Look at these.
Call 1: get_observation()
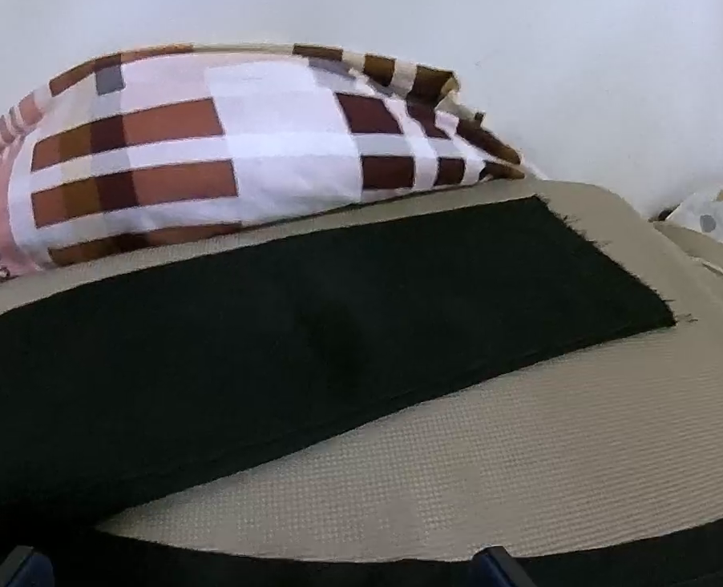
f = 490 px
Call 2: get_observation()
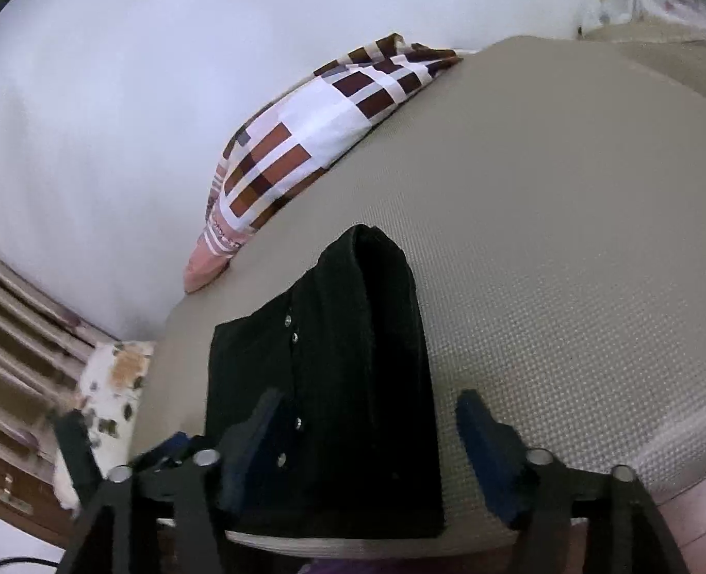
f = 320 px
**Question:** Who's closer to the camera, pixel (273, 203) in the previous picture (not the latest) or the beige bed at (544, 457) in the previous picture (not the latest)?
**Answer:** beige bed at (544, 457) in the previous picture (not the latest)

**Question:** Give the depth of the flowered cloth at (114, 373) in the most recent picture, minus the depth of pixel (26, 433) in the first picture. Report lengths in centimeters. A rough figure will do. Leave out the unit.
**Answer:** 55

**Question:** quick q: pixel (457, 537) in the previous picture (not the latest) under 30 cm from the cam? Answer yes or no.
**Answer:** yes

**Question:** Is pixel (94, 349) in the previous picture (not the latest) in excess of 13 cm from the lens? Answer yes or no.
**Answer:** yes

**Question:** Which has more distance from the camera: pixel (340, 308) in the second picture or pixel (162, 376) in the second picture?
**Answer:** pixel (162, 376) in the second picture

